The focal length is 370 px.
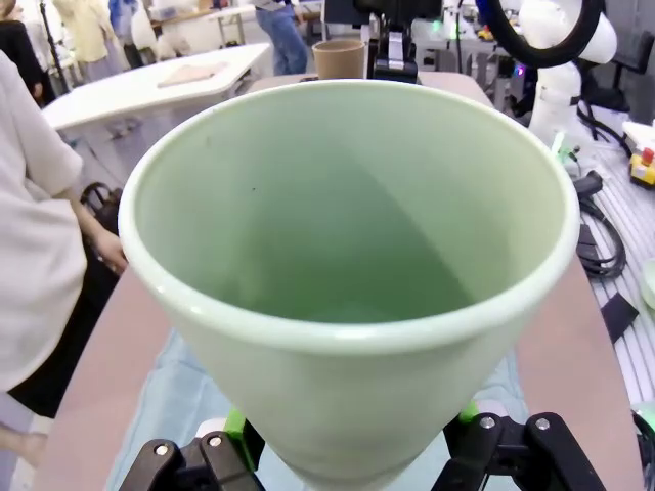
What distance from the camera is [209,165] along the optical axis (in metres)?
0.100

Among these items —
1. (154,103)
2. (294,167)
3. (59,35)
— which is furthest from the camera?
(59,35)

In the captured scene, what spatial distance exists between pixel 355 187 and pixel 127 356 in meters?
0.339

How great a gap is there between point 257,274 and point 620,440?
357mm

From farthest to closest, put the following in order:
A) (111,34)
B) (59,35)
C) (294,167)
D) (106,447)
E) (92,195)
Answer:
(59,35), (111,34), (92,195), (106,447), (294,167)

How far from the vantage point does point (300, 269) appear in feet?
0.468

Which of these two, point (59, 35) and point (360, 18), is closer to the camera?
point (360, 18)

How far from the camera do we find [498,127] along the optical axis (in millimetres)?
89

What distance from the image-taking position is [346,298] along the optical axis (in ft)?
0.506

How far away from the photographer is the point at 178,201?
90 mm

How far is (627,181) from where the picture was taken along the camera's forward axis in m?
0.763

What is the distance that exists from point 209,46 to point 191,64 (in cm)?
301.3

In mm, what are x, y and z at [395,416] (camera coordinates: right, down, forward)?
(12, 30, 69)

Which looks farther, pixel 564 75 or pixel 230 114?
pixel 564 75

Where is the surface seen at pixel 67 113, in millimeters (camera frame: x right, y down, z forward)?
(-1080, -616, 1132)

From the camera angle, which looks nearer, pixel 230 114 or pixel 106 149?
pixel 230 114

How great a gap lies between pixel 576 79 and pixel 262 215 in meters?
0.898

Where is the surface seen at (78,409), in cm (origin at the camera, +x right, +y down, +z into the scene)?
(-26.5, 15.0, 29.9)

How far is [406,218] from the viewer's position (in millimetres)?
128

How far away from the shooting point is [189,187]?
0.311ft

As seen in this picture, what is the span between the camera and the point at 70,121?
1.050 meters

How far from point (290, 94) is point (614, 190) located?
38.25 inches

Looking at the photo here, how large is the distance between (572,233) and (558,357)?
32.7 cm
